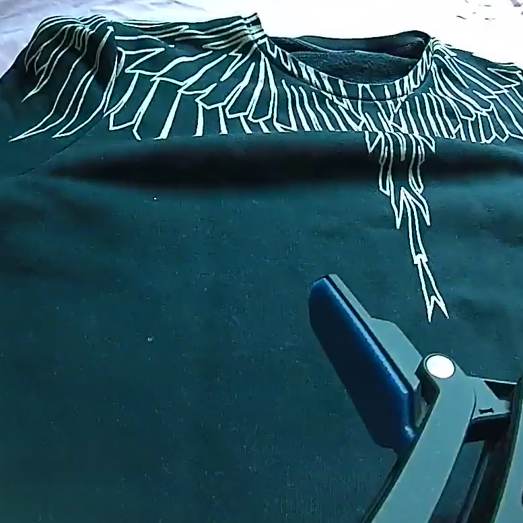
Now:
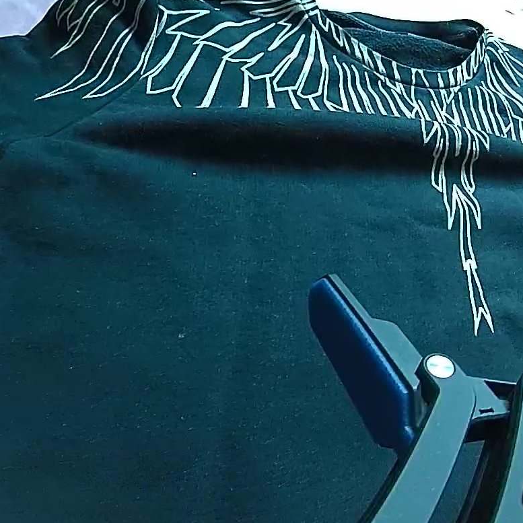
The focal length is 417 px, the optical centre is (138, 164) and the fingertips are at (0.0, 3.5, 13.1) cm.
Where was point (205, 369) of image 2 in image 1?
[173, 369]
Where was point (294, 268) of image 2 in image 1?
[248, 276]
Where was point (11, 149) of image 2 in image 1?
out of view
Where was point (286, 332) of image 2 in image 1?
[244, 333]
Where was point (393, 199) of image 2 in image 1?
[341, 207]
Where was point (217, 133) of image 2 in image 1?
[175, 161]
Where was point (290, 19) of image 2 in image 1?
[240, 50]
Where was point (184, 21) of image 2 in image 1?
[141, 60]
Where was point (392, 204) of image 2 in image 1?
[340, 211]
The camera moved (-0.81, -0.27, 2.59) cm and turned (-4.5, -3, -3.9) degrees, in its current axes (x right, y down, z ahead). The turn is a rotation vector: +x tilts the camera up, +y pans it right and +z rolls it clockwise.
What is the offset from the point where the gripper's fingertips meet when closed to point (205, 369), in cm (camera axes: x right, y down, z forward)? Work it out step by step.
In image 1: (173, 369)
Lens distortion: significant, but it mostly cancels in the depth
Corrected for the turn = (173, 369) rotated by (4.5, 3, 3.9) degrees = (181, 333)
Disparity in y = 333 - 369 = -36 px
Pixels from centre = 333 - 164 = 169 px
Depth = (focal length × move down - pixels from centre × move ahead) / disparity = (417 × (-0.27) - 169 × 2.59) / (-36) = (-112.59 - 437.71) / (-36) = -550.3 / (-36) = 15.3 cm
Right of the camera ≈ 2.7 cm
Down from the camera ≈ 8.4 cm
From the fingertips = (right, down, depth) - fingertips = (2.7, 8.4, 15.3) - (0.0, 3.5, 13.1) = (2.7, 4.9, 2.2) cm
If I closed now, would that point be between the fingertips? no
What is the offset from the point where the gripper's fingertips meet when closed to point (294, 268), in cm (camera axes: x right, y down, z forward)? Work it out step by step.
In image 1: (248, 276)
Lens distortion: too large to triangulate
Depth ≈ 18.4 cm
Right of the camera ≈ 7.4 cm
Down from the camera ≈ 5.0 cm
From the fingertips = (right, down, depth) - fingertips = (7.4, 5.0, 18.4) - (0.0, 3.5, 13.1) = (7.4, 1.5, 5.3) cm
If I closed now, would that point be between the fingertips? no
